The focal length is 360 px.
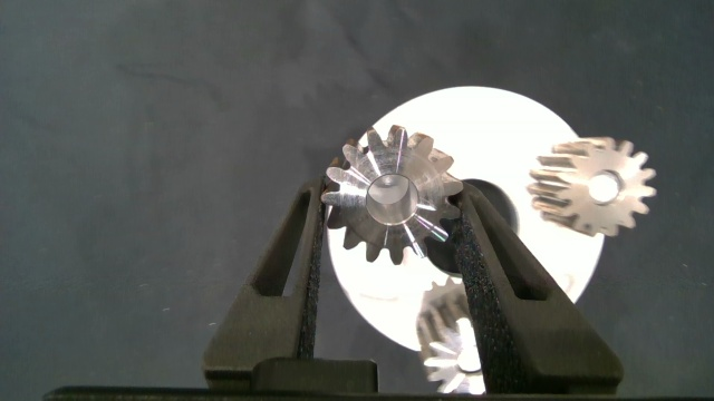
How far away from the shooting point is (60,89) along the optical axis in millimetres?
173

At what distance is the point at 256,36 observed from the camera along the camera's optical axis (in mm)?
172

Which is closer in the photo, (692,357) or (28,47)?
(28,47)

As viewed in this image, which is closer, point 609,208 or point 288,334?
point 288,334

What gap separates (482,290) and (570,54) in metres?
0.15

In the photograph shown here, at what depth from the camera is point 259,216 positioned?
0.18 m

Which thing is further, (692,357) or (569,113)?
(692,357)

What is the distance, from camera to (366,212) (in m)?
0.11

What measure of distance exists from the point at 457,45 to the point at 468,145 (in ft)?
0.16

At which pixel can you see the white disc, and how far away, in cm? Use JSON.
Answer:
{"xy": [490, 123], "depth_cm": 17.3}

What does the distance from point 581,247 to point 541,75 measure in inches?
3.50

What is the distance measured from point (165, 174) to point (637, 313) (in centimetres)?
26.0

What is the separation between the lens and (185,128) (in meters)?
0.18

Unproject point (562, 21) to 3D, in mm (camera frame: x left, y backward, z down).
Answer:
(-100, -175, -87)

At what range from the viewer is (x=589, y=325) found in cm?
7.1

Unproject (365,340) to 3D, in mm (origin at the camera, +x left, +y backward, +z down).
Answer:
(-5, -193, 75)

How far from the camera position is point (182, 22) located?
170mm

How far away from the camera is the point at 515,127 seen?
0.17m
